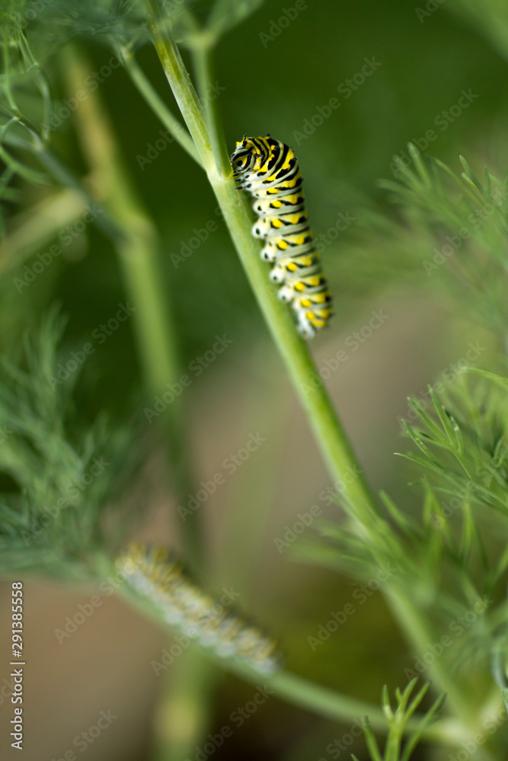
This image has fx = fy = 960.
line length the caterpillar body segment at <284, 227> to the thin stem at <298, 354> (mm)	23
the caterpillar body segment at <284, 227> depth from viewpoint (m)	0.170
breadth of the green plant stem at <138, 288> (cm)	0.9
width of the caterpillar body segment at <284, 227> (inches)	0.4
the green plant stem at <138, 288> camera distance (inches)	10.0
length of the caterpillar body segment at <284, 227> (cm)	3.6
